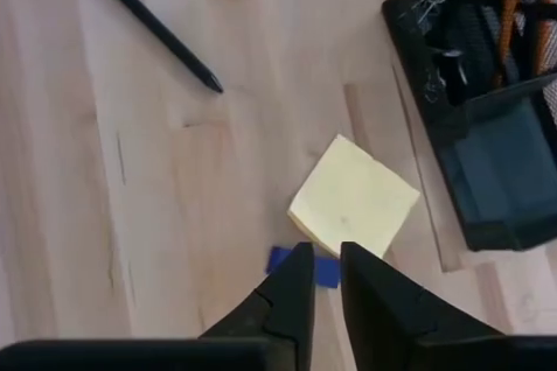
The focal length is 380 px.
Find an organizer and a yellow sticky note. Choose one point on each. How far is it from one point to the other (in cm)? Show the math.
Organizer: at (535, 163), depth ≈ 30.0 cm
Yellow sticky note: at (353, 203), depth ≈ 27.6 cm
Offset in the image plane ≈ 15.2 cm
Depth offset = 30.0 - 27.6 = 2.4 cm
Distance = √(offset in the image plane² + depth offset²) = √(15.2² + 2.4²) = 15.4 cm
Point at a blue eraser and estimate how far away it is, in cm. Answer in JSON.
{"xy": [327, 265], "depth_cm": 26.3}
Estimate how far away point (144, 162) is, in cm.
26.3
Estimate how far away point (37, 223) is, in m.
0.25
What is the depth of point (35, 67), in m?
0.26
